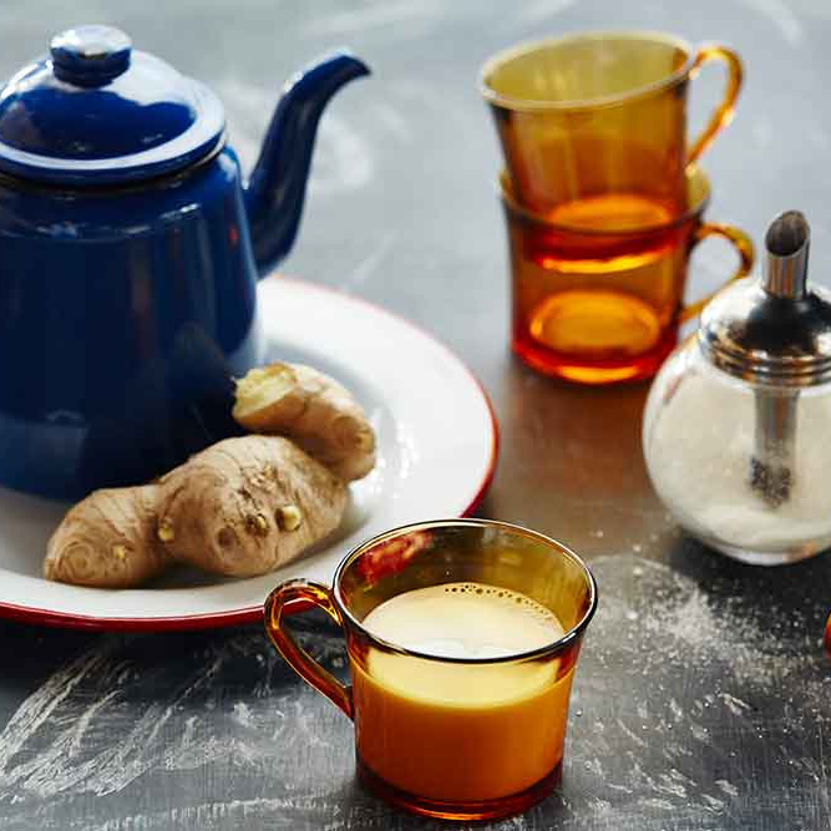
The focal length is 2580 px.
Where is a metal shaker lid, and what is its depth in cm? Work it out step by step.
Pixel: (780, 319)
Edges: (779, 385), (784, 213)
Span in the image = √((784 − 779)² + (385 − 213)²) = 172 px
Real span ≈ 6.0 cm
Depth = focal length × real span / span in the image = 2580 × 6.0 / 172 = 90.0 cm
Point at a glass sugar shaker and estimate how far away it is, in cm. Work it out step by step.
Pixel: (768, 413)
Edges: (740, 560), (802, 216)
Span in the image = √((802 − 740)² + (560 − 216)²) = 350 px
Real span ≈ 12.5 cm
Depth = focal length × real span / span in the image = 2580 × 12.5 / 350 = 92.1 cm
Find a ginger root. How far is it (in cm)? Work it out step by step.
Pixel: (229, 491)
Edges: (50, 578), (366, 421)
Span in the image = √((366 − 50)² + (578 − 421)²) = 353 px
Real span ≈ 12.6 cm
Depth = focal length × real span / span in the image = 2580 × 12.6 / 353 = 92.1 cm
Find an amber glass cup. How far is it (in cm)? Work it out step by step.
Pixel: (450, 699)
Edges: (410, 527), (492, 816)
Span in the image = √((492 − 410)² + (816 − 527)²) = 300 px
Real span ≈ 9.6 cm
Depth = focal length × real span / span in the image = 2580 × 9.6 / 300 = 82.6 cm
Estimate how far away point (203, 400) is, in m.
0.968
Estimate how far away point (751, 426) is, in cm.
92.0
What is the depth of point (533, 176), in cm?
104.6
